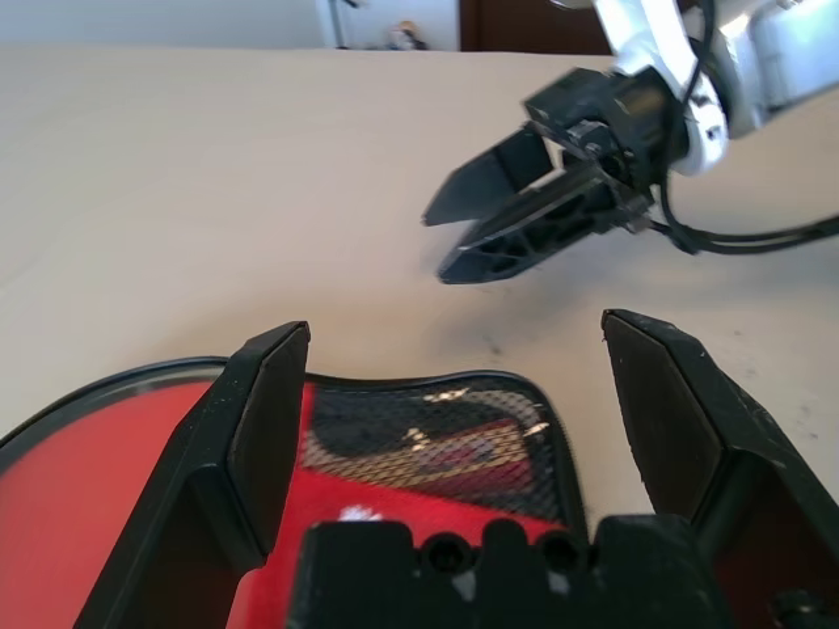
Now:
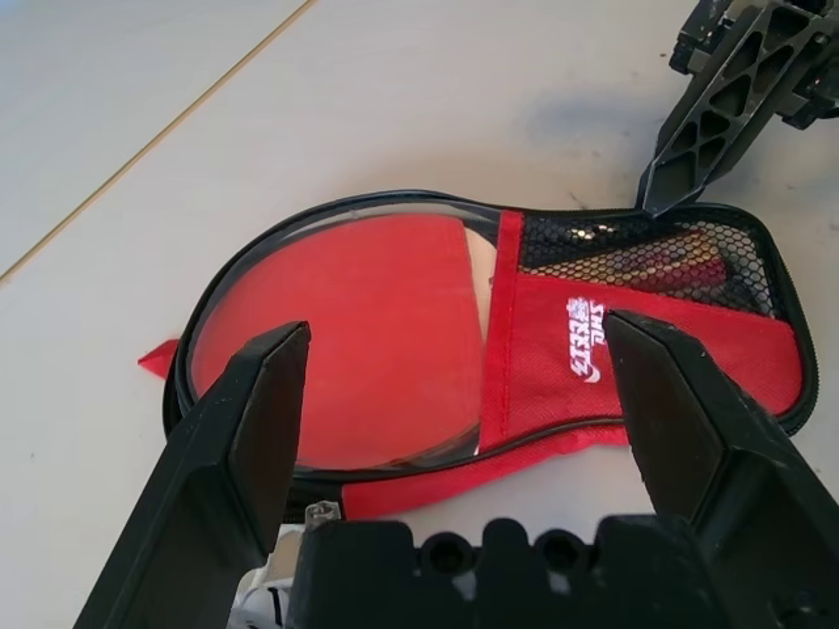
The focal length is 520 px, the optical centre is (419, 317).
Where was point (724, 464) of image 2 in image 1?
on the gripper
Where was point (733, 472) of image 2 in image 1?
on the gripper
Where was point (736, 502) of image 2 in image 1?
on the gripper
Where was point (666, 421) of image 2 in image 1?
on the gripper
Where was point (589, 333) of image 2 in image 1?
hidden
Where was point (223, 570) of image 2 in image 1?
on the gripper
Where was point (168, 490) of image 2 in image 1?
on the gripper
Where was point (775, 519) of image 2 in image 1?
on the gripper
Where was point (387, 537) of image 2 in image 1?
on the gripper
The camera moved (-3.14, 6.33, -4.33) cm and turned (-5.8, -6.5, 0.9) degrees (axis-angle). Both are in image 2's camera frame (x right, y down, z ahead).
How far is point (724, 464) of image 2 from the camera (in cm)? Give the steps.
Match in image 1: it moves with the camera, so can't triangulate
Depth by eye ≈ 7.5 cm
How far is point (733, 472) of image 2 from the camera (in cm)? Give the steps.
Match in image 1: it moves with the camera, so can't triangulate
Depth by eye ≈ 7.5 cm
